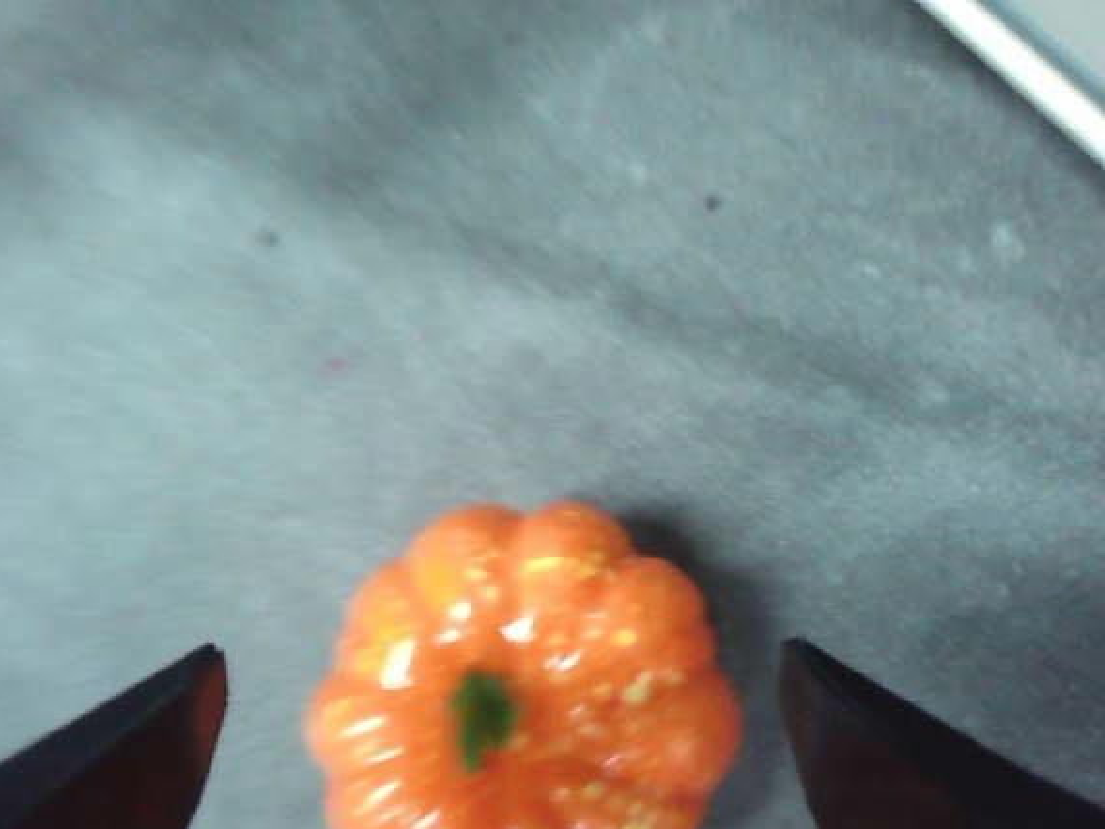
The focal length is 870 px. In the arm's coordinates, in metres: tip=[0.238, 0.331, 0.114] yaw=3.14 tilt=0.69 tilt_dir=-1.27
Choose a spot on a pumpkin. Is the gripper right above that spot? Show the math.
Pumpkin: pixel (524, 712)
Where the gripper would land: (551, 679)
Offset right in the image ≈ -0.005 m
Offset up in the image ≈ -0.006 m
Image right, in the arm's axes = (cos(yaw), sin(yaw)) = (cos(3.14), sin(3.14)) = (-1.000, 0.002)
Image up, in the arm's axes = (-sin(yaw), cos(yaw)) = (-0.002, -1.000)
Move = offset right × image right + offset up × image up = -0.005 × (-1.000, 0.002) + (-0.006) × (-0.002, -1.000) = (0.005, 0.006) m
Goal = tip + move = (0.238, 0.331) + (0.005, 0.006) = (0.243, 0.337) m
Distance to move = √(0.005² + 0.006²) = 0.008 m
Lined up (within 0.02 m)? 0.008 < 0.02, so yes
